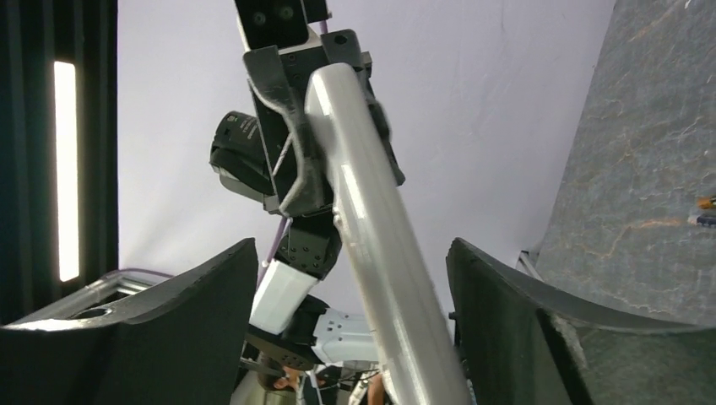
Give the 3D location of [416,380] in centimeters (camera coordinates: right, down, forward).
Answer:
(1.7, 5.0, 10.2)

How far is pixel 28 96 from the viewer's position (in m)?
1.571

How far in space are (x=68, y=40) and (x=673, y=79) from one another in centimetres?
218.2

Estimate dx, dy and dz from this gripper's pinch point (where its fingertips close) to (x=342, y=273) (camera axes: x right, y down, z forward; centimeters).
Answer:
(-2.8, 13.3, 63.3)

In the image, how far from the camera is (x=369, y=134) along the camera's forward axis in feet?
0.409

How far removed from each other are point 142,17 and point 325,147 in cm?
83.8

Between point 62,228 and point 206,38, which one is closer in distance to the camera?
point 206,38

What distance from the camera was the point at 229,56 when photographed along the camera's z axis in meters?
0.735

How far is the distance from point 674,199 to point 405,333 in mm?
372

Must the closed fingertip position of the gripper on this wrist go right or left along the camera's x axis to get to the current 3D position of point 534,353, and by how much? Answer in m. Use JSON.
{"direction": "right", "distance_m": 0.039}

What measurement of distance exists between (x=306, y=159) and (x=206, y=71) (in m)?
0.729

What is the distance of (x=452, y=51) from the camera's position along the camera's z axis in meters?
0.669

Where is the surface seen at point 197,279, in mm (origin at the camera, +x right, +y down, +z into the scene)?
(-43, 20, 97)

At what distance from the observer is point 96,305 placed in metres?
0.793

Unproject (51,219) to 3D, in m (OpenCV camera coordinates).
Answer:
(-1.444, 0.076, 1.712)

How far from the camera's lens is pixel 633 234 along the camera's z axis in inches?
15.36

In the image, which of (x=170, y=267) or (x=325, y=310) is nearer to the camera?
(x=325, y=310)

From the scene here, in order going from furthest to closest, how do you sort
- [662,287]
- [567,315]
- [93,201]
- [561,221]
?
[93,201] > [561,221] > [662,287] > [567,315]

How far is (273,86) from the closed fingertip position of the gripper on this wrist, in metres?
0.099

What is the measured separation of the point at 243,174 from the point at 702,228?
1.268ft

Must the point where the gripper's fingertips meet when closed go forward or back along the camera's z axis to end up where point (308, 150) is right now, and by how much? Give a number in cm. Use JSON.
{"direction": "back", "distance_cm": 1.8}

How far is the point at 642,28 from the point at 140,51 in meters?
0.879

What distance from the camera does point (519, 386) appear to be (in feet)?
0.273

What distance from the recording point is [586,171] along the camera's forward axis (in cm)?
52.6

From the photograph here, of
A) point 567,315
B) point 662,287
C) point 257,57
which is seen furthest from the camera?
point 662,287

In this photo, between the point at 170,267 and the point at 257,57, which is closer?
the point at 257,57

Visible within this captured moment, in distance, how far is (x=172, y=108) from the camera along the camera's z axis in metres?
0.782
